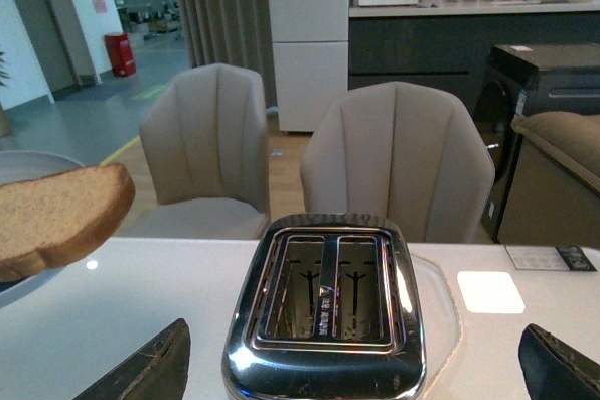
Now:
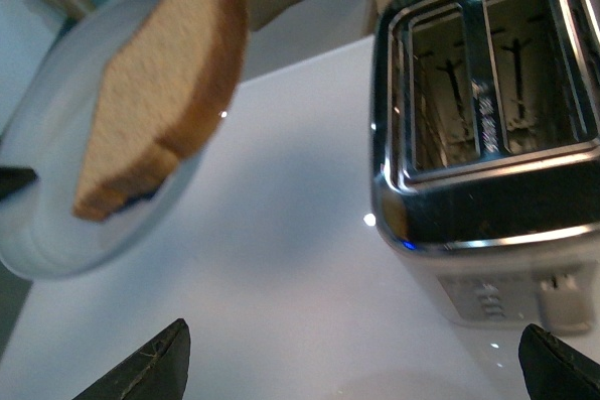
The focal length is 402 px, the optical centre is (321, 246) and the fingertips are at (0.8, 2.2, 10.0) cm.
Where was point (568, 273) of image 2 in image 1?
out of view
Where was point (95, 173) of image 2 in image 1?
out of view
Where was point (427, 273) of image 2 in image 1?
out of view
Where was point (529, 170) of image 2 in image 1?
[343, 352]
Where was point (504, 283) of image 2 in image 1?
out of view
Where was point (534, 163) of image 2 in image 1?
[347, 348]
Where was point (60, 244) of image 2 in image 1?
out of view
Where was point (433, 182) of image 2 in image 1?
[276, 347]
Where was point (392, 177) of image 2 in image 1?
[246, 336]
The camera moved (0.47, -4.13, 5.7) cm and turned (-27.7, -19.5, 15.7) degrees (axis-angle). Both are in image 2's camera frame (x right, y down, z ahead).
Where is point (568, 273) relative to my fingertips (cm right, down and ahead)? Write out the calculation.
Match in image 1: out of view, so can't triangulate
Estimated depth ≈ 22.6 cm
Right of the camera = (x - centre x) × depth / focal length = (568 - 321) × 22.6 / 402 = 13.9 cm
Down from the camera = (y - centre y) × depth / focal length = (273 - 246) × 22.6 / 402 = 1.5 cm
Offset = (right, down, depth) - fingertips = (13.9, 1.5, 22.6) - (0.8, 2.2, 10.0) = (13.1, -0.7, 12.6) cm
Would closing now pinch that exact spot? no
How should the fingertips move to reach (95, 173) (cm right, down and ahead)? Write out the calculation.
Match in image 1: out of view, so can't triangulate
Estimated depth ≈ 22.6 cm
Right of the camera = (x - centre x) × depth / focal length = (95 - 321) × 22.6 / 402 = -12.7 cm
Down from the camera = (y - centre y) × depth / focal length = (173 - 246) × 22.6 / 402 = -4.1 cm
Offset = (right, down, depth) - fingertips = (-12.7, -4.1, 22.6) - (0.8, 2.2, 10.0) = (-13.5, -6.3, 12.6) cm
Would closing now pinch that exact spot? no
